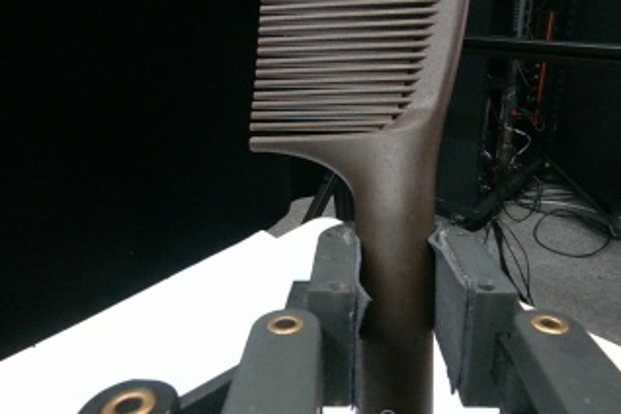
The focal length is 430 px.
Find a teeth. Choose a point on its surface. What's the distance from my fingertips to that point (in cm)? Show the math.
Where the fingertips would meet: pixel (392, 258), depth ≈ 11.2 cm
Teeth: pixel (340, 47), depth ≈ 9.5 cm
Ahead = object depth − fingertip depth = 9.5 − 11.2 = -1.7 cm
Right of the fingertips ≈ -1.3 cm
Down from the fingertips ≈ -4.8 cm
Distance = √(ahead² + right² + down²) = √((-1.7)² + (-1.3)² + (-4.8)²) = 5.3 cm
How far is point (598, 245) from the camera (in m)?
1.516
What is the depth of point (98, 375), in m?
0.341
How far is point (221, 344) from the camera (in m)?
0.362
